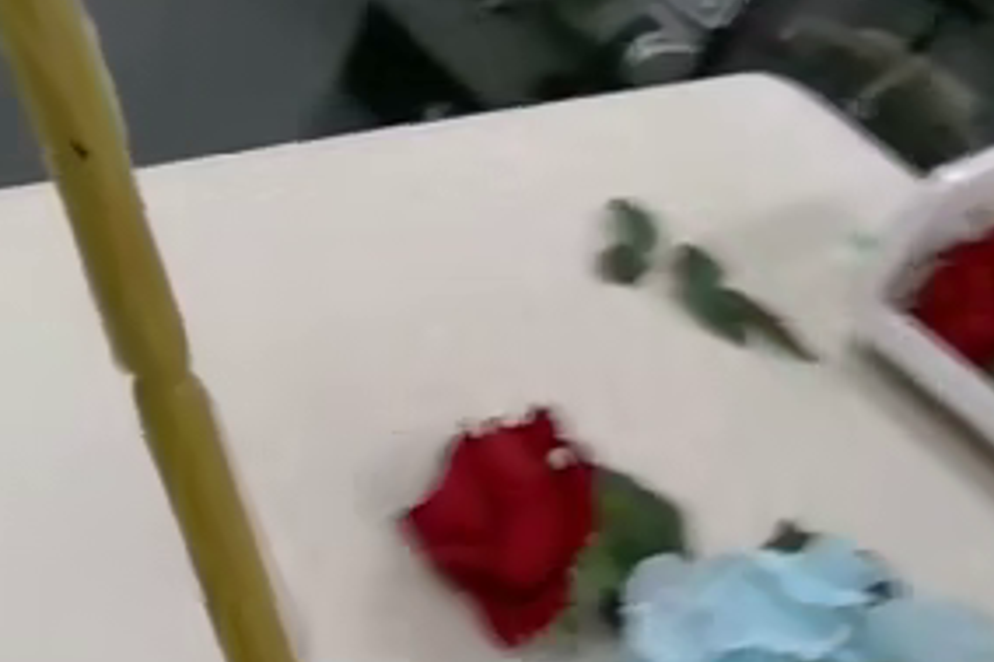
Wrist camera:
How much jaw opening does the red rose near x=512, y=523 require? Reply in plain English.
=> It's about 2.9 in across.
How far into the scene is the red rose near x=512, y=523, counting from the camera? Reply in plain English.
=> The camera is 20.6 in from the red rose near x=512, y=523.
